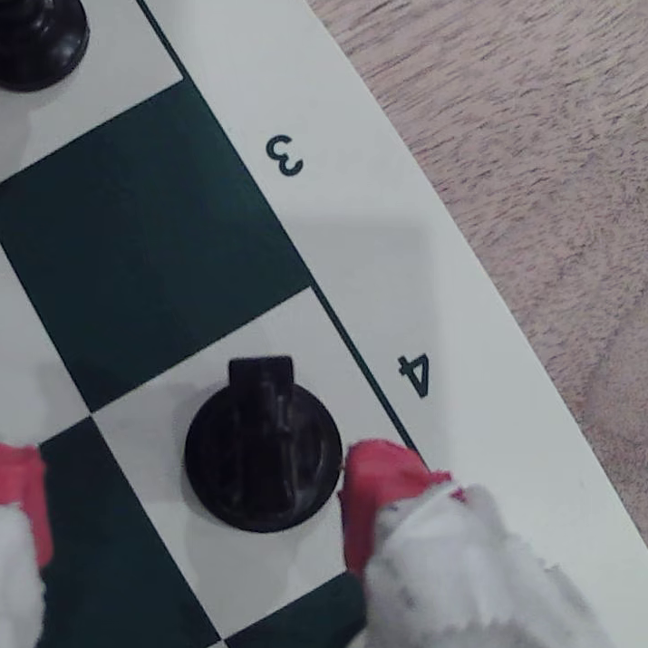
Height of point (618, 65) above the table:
0.0 cm
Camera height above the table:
16.0 cm
